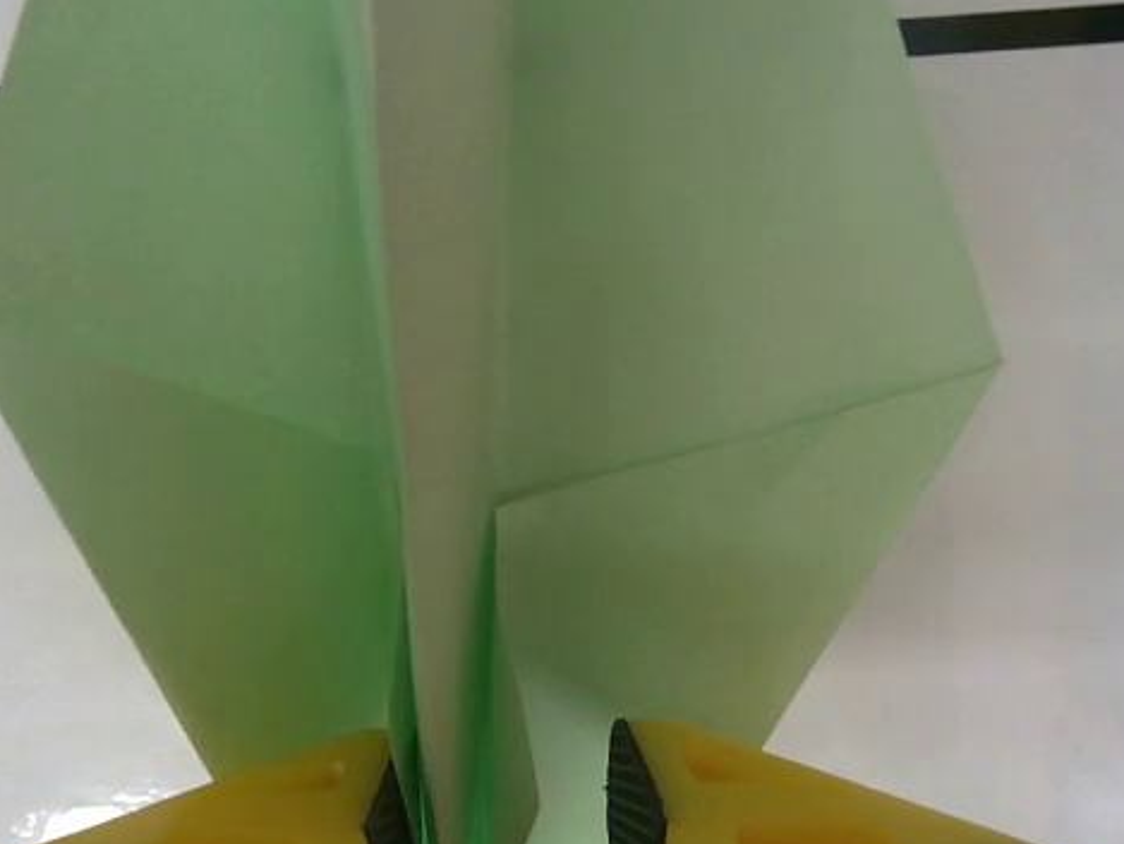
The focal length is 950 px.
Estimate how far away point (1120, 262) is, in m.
0.104
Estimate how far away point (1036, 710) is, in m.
0.113
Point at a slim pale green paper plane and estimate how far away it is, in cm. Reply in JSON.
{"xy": [463, 305], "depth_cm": 10.5}
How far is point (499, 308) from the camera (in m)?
0.105
